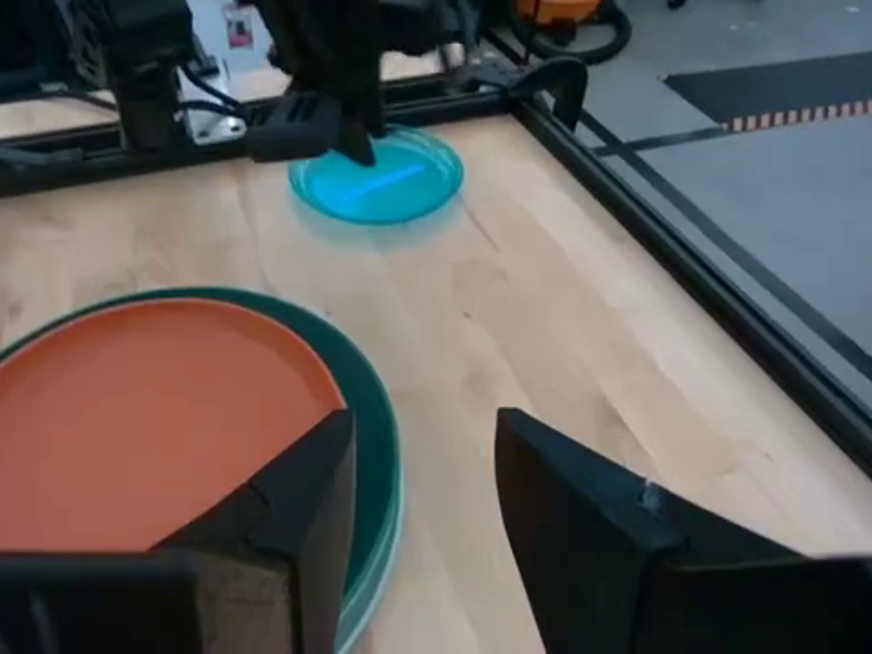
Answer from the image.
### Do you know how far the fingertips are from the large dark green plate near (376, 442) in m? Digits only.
0.191

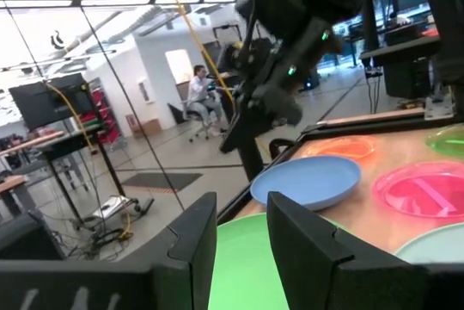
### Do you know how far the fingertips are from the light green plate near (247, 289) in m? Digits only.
0.278

